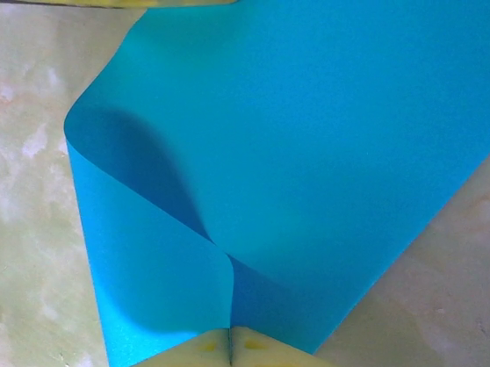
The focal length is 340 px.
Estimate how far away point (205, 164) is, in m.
0.095
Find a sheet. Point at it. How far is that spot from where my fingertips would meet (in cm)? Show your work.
Where the fingertips would meet: at (230, 345), depth ≈ 9.3 cm
Sheet: at (318, 149), depth ≈ 8.4 cm
Forward = object depth - fingertip depth = 8.4 - 9.3 = -0.9 cm
Right of the fingertips ≈ 2.1 cm
Down from the fingertips ≈ -5.2 cm
Total distance = sqrt(forward^2 + right^2 + down^2) = sqrt((-0.9)^2 + 2.1^2 + (-5.2)^2) = 5.7 cm
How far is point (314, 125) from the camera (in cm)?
8.4
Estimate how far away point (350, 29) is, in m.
0.080
